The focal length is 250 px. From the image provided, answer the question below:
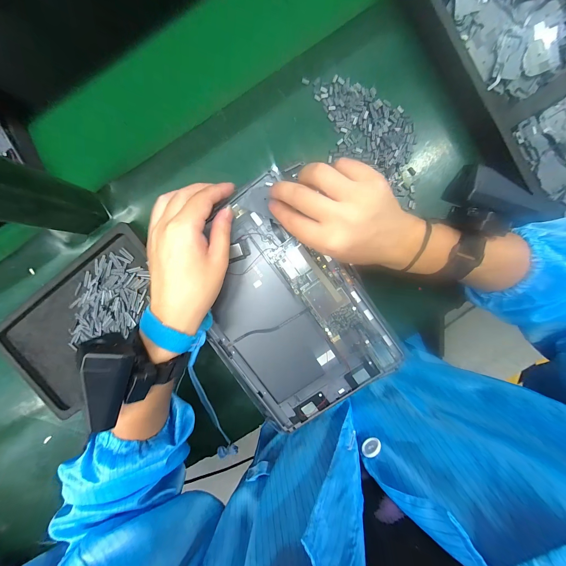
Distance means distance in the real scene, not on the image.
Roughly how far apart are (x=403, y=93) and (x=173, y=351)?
404 millimetres

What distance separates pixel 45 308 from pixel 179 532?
0.32 m

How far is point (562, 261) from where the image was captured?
8.09 inches

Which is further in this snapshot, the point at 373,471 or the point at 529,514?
the point at 373,471

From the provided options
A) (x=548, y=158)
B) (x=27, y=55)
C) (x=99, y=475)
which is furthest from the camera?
(x=27, y=55)

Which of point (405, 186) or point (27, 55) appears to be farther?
point (27, 55)

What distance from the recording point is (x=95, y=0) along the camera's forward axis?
1.607 feet

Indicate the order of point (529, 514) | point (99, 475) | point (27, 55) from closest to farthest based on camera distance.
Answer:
1. point (529, 514)
2. point (99, 475)
3. point (27, 55)

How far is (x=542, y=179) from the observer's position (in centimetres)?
30.6

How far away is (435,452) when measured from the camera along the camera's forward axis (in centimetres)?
20.3

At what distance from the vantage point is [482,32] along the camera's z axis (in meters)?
0.28

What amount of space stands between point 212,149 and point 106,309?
0.25m

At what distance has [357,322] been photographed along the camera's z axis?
10.84 inches

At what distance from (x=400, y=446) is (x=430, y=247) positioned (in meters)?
0.18

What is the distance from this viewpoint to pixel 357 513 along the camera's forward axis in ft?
0.60

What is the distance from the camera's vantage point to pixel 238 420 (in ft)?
1.16

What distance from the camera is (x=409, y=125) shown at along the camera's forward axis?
1.039 feet

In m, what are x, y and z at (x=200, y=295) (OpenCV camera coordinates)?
(-0.071, 0.011, 0.209)

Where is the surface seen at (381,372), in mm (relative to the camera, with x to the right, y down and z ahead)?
(112, 101, 278)

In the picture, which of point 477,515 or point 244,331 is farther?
point 244,331

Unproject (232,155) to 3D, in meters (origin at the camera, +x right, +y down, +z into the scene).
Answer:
(-0.066, -0.167, 0.321)

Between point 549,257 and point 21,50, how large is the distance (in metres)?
0.74
